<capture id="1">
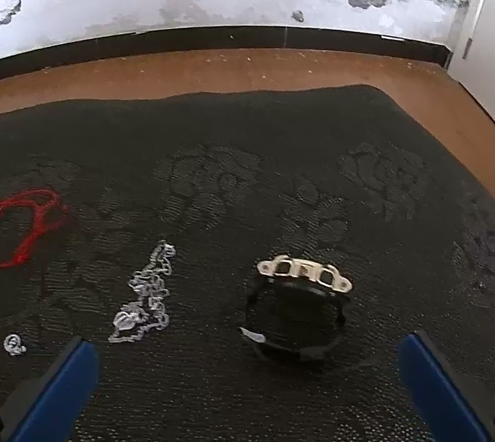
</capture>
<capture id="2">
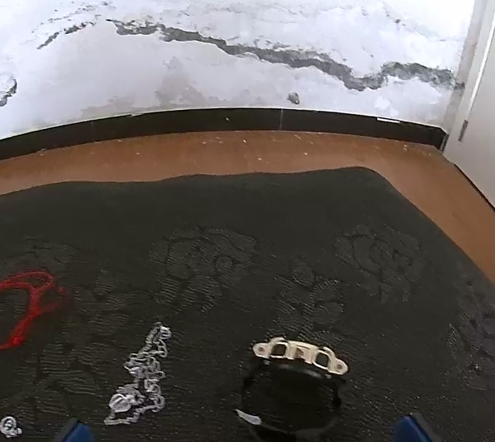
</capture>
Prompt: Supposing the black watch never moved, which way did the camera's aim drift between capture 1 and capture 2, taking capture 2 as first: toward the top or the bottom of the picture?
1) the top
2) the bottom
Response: 2

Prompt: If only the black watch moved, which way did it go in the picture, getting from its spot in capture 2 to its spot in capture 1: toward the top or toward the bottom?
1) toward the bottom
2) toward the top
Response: 2

